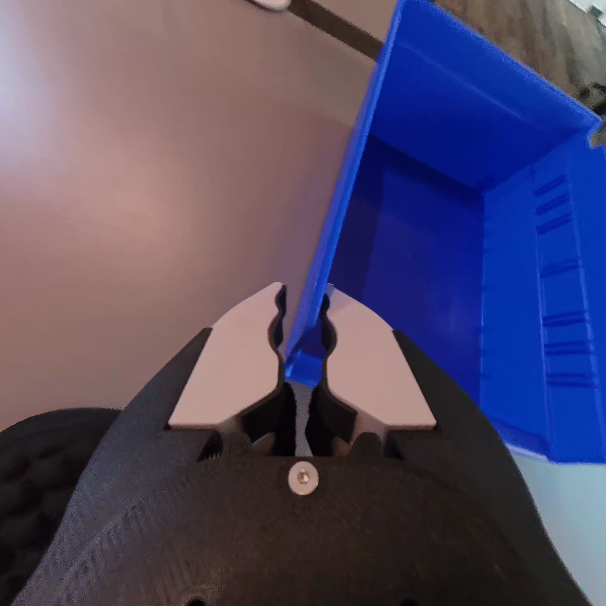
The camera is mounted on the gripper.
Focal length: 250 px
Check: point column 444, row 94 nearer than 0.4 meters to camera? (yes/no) Yes
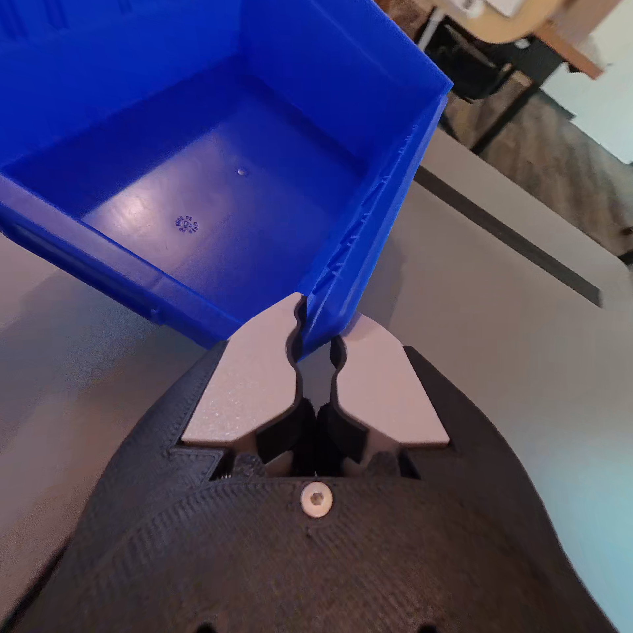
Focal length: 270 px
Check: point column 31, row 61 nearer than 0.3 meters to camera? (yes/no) Yes
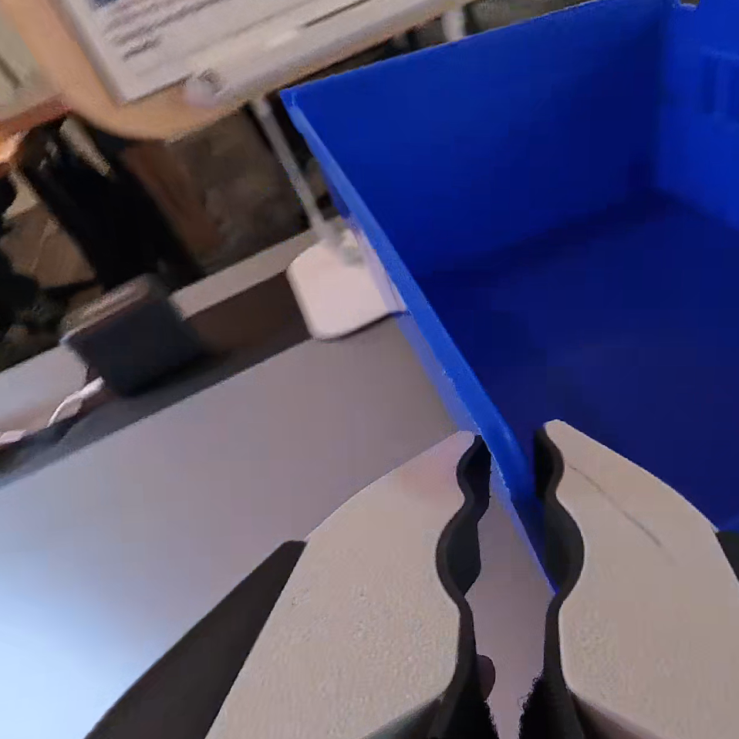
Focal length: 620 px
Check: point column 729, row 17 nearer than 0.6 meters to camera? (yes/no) Yes
